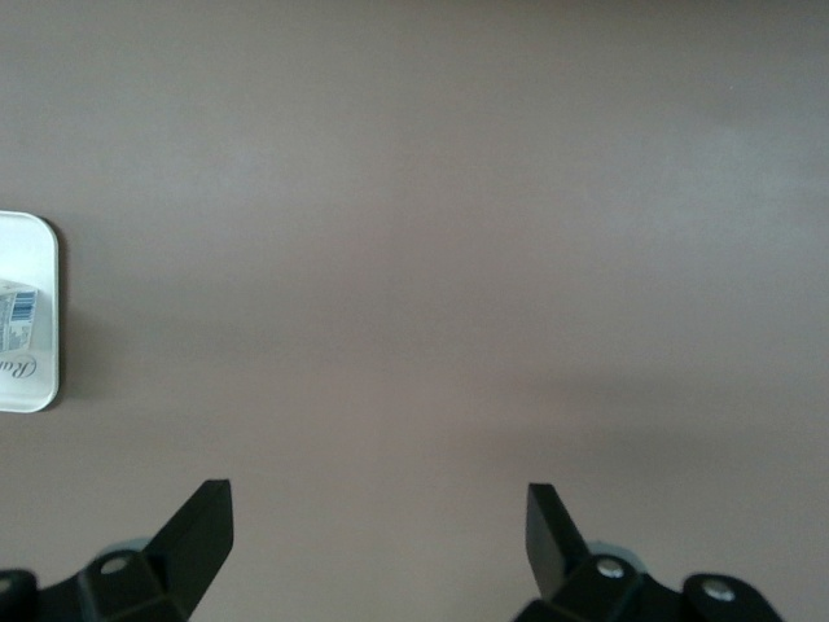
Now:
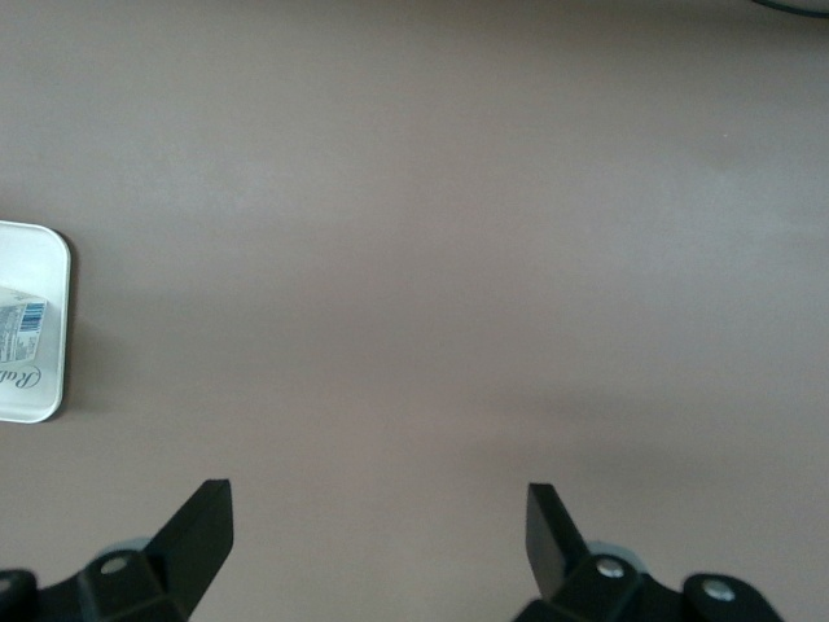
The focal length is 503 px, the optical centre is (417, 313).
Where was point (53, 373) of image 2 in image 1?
[48, 362]
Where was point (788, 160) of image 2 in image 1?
[800, 110]
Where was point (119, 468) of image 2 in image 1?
[119, 455]
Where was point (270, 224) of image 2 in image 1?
[257, 202]
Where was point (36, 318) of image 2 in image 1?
[28, 307]
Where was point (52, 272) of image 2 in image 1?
[40, 260]
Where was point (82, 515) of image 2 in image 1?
[85, 503]
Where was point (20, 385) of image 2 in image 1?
[16, 375]
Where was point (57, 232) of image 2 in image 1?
[43, 219]
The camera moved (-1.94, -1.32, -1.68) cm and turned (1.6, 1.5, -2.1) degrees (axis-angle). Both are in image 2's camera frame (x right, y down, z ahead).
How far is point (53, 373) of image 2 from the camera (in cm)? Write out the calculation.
Match in image 1: (48, 362)
Lens distortion: small
Without the rotation = (48, 362) rotated by (-1.6, -1.5, 2.1) degrees = (24, 363)
Shift in x = 24 - 53 = -29 px
Pixels from centre = 24 - 417 = -393 px
Depth = (focal length · move right - pixels from centre · move ahead) / shift = (503 · (-1.94) - (-393) · (-1.68)) / (-29) = (-975.82 - 660.24) / (-29) = -1636.06 / (-29) = 56.4 cm
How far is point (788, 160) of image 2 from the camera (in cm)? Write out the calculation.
Match in image 1: (800, 110)
Lens distortion: small
Without the rotation = (800, 110) rotated by (-1.6, -1.5, 2.1) degrees = (782, 143)
Shift in y = 143 - 160 = -17 px
Pixels from centre = 143 - 313 = -170 px
Depth = (focal length · move down - pixels from centre · move ahead) / shift = (503 · (-1.32) - (-170) · (-1.68)) / (-17) = (-663.96 - 285.6) / (-17) = -949.56 / (-17) = 55.9 cm
